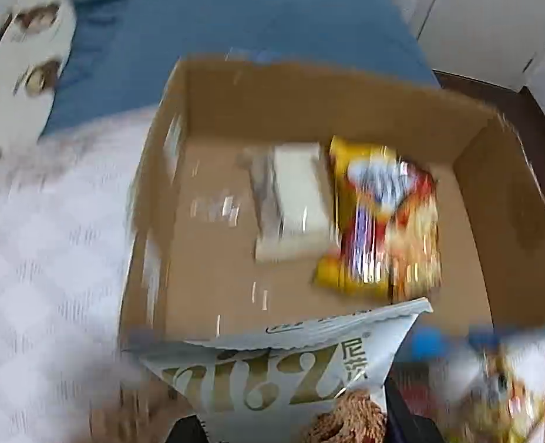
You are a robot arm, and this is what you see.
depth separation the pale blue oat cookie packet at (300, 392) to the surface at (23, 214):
230 millimeters
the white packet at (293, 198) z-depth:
330 millimeters
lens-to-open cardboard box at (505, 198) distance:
323 millimeters
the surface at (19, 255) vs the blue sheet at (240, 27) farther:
The blue sheet at (240, 27)
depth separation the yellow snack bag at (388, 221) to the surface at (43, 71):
598 millimeters
